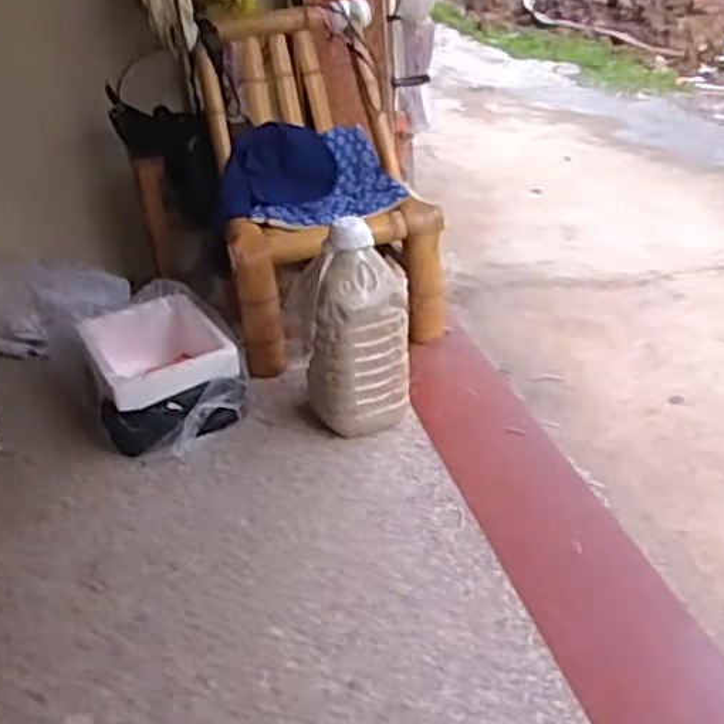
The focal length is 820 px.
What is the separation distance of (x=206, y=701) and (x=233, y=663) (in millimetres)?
66

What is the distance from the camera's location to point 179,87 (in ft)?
6.016

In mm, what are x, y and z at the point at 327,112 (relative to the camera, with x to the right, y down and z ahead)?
(-80, -574, 1900)

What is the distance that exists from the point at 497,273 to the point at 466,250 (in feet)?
0.528

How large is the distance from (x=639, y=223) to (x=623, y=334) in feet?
3.012

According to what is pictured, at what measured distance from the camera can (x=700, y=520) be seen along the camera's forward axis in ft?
4.454

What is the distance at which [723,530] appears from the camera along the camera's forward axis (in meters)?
1.339

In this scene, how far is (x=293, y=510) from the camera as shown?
139.6 centimetres

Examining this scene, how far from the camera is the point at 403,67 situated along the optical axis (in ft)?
7.272

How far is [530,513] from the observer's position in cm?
132.9

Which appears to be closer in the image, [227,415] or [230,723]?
[230,723]

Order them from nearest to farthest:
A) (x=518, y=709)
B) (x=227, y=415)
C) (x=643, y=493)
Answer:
(x=518, y=709)
(x=643, y=493)
(x=227, y=415)

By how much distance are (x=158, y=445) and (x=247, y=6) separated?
991mm

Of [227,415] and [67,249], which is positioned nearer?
[227,415]

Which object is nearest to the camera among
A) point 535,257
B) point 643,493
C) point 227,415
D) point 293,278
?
point 643,493

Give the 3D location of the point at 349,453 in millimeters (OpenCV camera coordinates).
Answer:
(-22, 170, 1524)

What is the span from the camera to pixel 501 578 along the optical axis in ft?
4.023

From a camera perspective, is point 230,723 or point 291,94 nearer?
point 230,723

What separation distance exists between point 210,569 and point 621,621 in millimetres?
617

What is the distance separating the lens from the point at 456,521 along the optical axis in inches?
52.73

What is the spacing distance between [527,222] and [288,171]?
39.33 inches

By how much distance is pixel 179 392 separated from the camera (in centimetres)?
155.3

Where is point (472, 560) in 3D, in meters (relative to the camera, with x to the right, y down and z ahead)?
(0.169, 0.305, 1.263)
